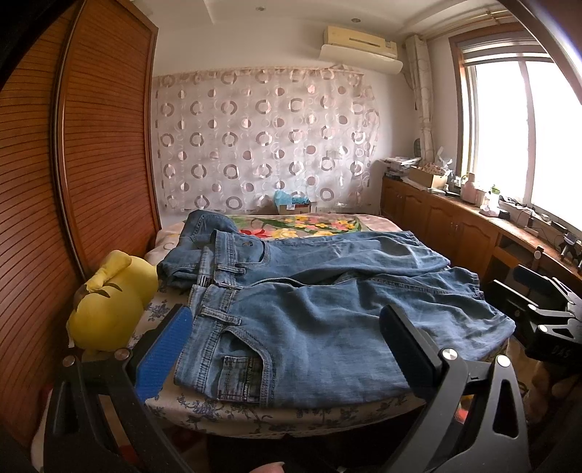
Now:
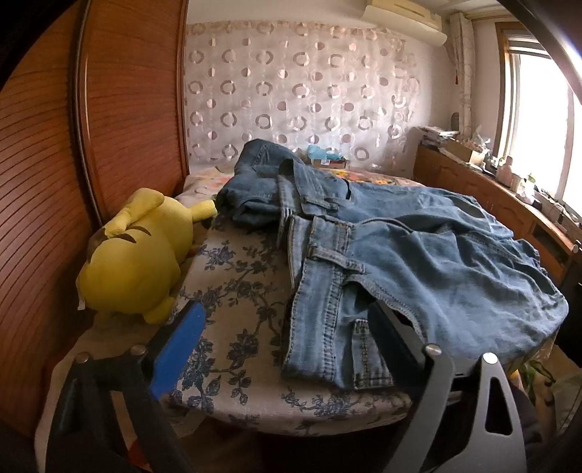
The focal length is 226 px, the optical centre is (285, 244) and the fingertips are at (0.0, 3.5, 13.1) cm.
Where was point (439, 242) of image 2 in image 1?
[330, 292]
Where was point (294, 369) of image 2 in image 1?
[179, 381]
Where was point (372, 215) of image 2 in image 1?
[275, 274]
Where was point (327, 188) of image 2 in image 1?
[241, 254]
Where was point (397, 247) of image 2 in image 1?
[282, 301]
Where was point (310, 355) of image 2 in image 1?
[188, 374]
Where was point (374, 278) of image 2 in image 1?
[247, 328]
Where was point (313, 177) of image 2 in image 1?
[231, 245]
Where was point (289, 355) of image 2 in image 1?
[175, 372]
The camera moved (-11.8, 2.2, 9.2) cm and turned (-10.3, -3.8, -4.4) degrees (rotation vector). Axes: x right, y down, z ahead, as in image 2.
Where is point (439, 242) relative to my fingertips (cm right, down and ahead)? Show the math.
Same point in image 1: (330, 292)
Lens distortion: too large to triangulate
Estimated depth ≈ 25.1 cm
Right of the camera ≈ 20.6 cm
Down from the camera ≈ -0.3 cm
Offset = (right, down, depth) − fingertips = (20.6, -0.3, 25.1) − (0.0, 3.5, 13.1) = (20.6, -3.8, 12.0) cm
Between the fingers? no
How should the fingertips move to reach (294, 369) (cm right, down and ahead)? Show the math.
Same point in image 1: (179, 381)
Lens distortion: too large to triangulate
Estimated depth ≈ 13.7 cm
Right of the camera ≈ 0.6 cm
Down from the camera ≈ 8.5 cm
Offset = (right, down, depth) − fingertips = (0.6, 8.5, 13.7) − (0.0, 3.5, 13.1) = (0.6, 5.0, 0.6) cm
Between the fingers? no
